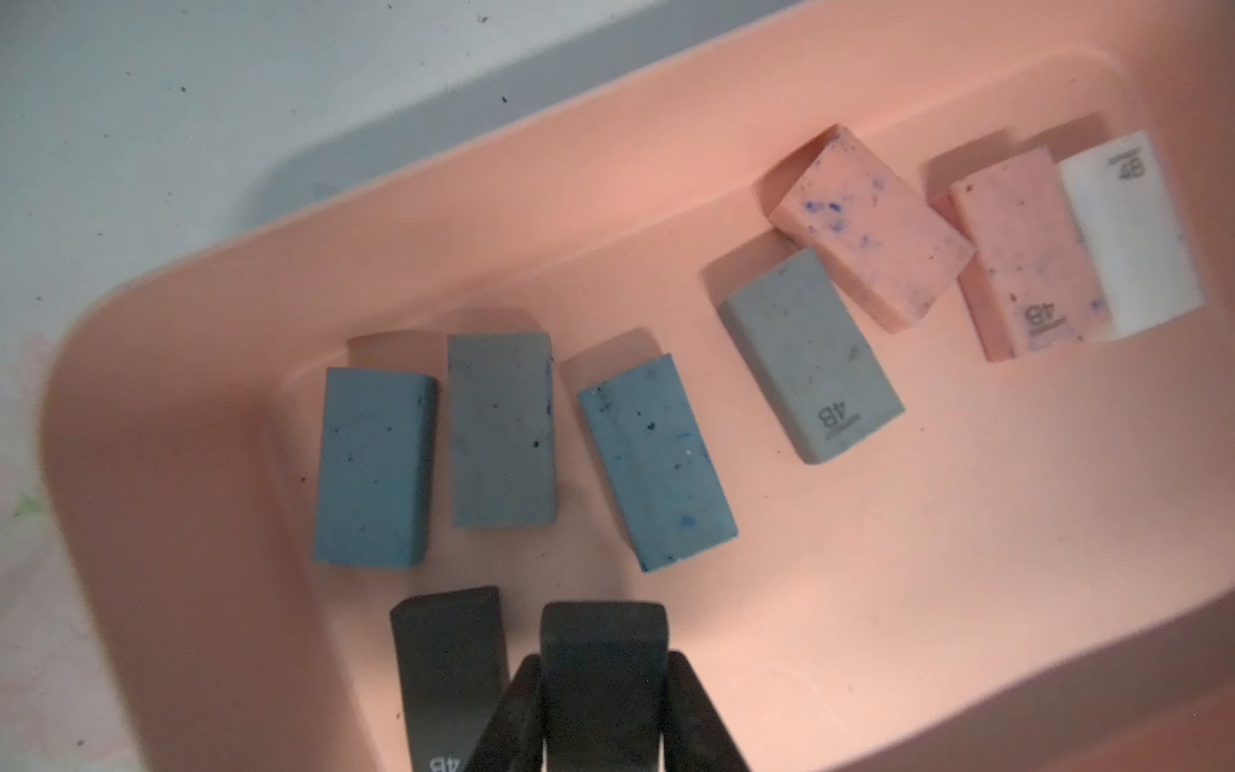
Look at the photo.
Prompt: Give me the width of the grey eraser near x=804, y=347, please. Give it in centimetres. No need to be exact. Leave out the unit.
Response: 3

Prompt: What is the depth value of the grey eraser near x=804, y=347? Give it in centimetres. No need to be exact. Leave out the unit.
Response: 10

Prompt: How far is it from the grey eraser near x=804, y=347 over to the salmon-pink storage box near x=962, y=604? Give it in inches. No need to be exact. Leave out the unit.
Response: 3

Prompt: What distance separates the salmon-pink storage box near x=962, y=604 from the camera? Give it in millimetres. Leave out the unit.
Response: 113

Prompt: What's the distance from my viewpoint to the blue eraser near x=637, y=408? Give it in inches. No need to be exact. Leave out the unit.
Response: 4

